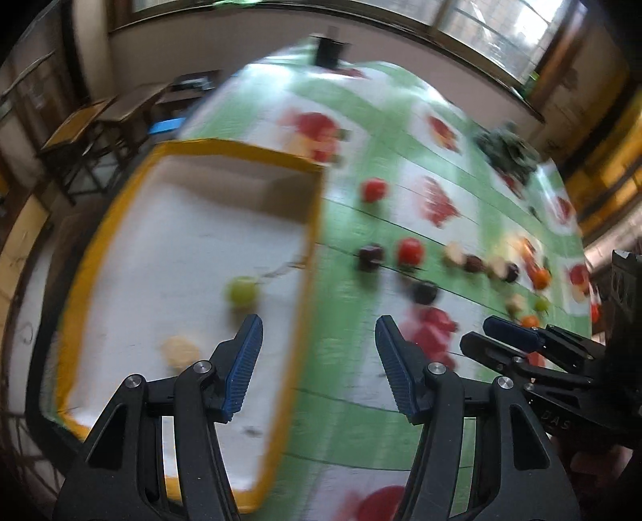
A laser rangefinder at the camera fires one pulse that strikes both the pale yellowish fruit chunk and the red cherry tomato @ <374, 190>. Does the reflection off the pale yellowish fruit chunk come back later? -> no
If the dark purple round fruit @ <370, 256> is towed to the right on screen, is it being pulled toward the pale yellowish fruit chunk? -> no
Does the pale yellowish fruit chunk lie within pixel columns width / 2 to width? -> no
